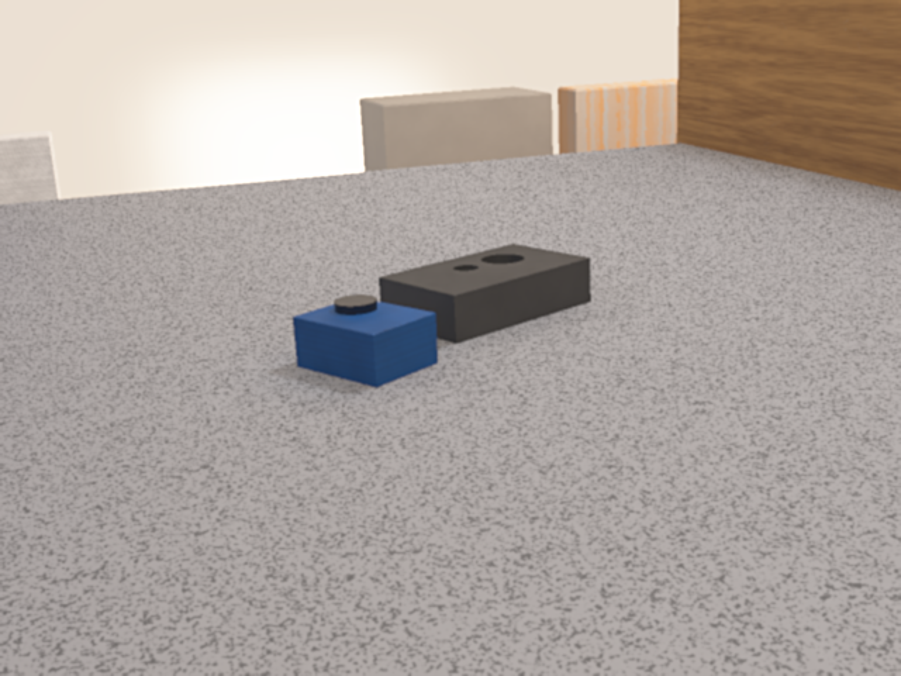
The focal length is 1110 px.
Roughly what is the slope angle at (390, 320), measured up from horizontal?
2°.
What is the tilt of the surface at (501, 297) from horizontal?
90°.
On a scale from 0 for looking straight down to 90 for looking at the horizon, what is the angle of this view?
73°.
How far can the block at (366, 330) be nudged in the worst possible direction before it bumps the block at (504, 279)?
0.04 metres.
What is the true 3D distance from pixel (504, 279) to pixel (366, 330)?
0.14 metres.
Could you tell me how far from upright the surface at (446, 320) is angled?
0°.
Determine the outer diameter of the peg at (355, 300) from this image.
0.03 metres.
